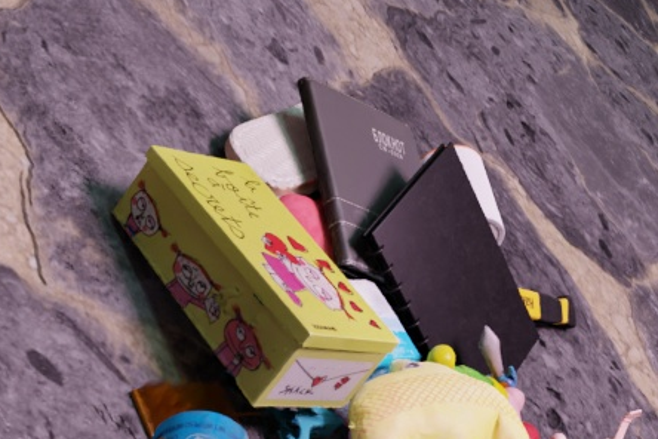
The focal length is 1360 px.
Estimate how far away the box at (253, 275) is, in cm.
105.4
